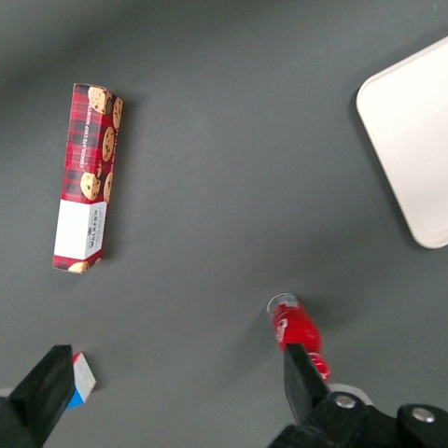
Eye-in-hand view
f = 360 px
Input: To avoid a collision with the red cookie box at (94,120), should the gripper sidestep left or right? Format: JSON
Output: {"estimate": "right"}
Input: are my fingertips right of the red bottle? Format: JSON
Output: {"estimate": false}
Input: up or down in the image to move the gripper away from the red cookie box at (94,120)? Format: JSON
Output: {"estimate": "down"}
